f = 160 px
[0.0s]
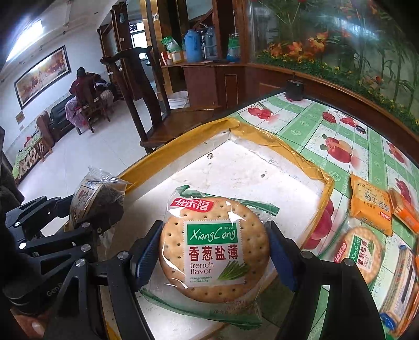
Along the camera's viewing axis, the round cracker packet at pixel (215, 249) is 9 centimeters out.
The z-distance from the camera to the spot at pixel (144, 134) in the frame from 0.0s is 77 centimeters.
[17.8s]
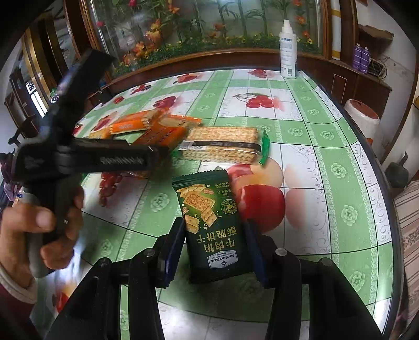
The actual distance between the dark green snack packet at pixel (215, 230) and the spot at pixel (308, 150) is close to 15 centimeters.
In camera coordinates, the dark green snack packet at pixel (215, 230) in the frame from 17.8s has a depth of 11 centimeters.
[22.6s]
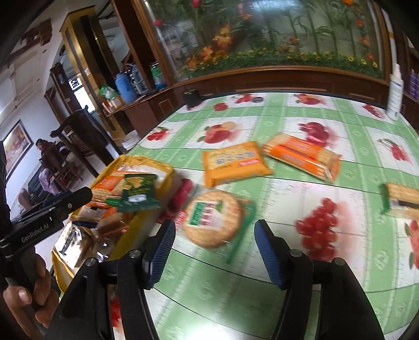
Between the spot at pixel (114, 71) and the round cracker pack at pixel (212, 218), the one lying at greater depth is the spot at pixel (114, 71).
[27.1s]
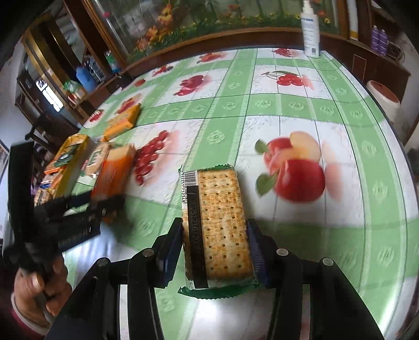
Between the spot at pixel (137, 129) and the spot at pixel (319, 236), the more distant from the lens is the spot at pixel (137, 129).
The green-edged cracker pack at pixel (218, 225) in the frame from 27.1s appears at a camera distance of 11 centimeters.
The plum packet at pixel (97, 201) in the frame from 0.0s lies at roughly 11 centimeters from the camera.
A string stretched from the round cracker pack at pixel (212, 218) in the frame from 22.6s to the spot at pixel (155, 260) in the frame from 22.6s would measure 11 centimeters.
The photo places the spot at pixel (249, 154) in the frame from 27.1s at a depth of 17 centimeters.
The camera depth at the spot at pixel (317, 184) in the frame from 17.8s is 15 centimeters.
